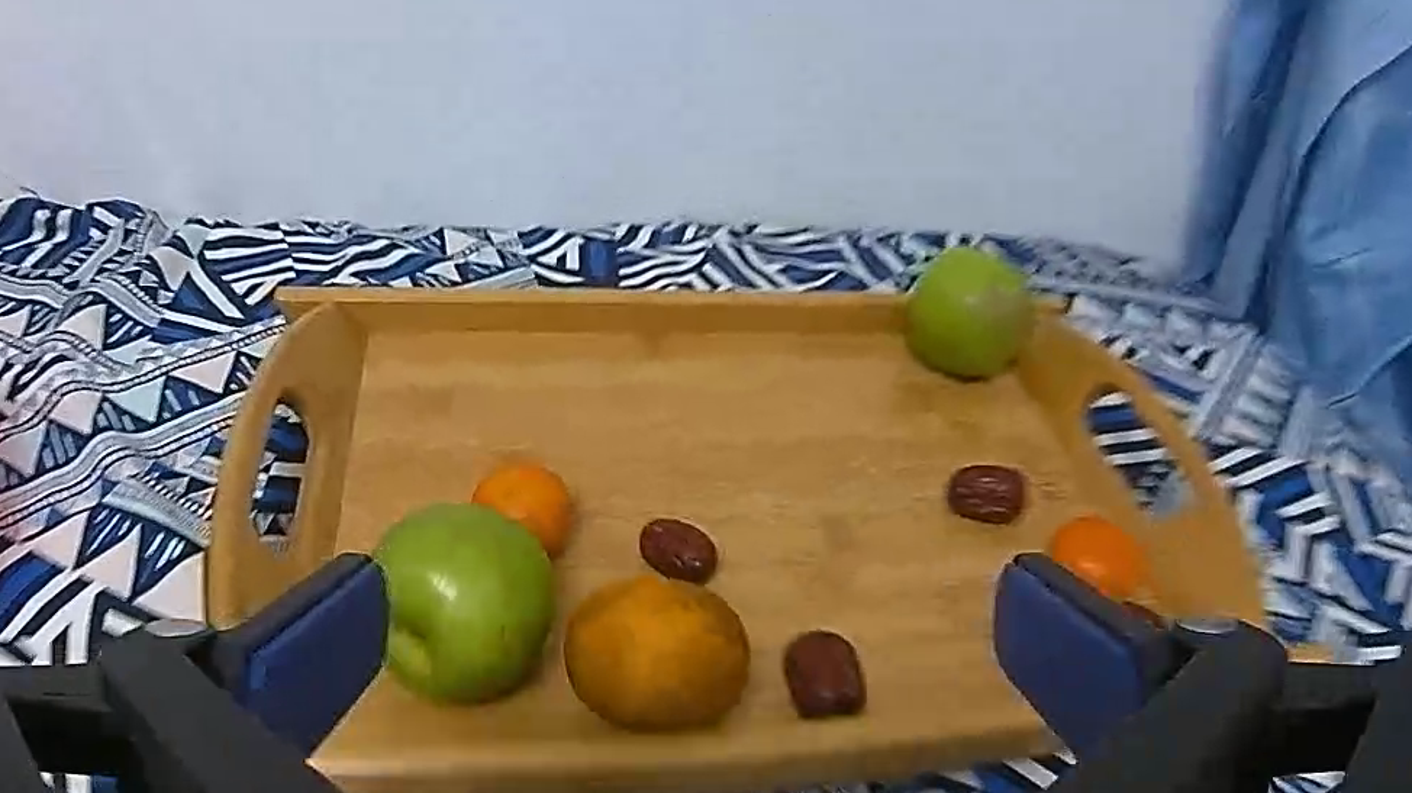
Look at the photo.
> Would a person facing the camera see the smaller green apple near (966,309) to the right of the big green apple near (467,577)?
no
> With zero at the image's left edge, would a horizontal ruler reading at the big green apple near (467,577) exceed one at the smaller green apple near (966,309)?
no
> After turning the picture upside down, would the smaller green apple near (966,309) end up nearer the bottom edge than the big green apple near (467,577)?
yes
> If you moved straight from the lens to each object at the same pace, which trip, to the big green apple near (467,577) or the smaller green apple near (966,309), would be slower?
the smaller green apple
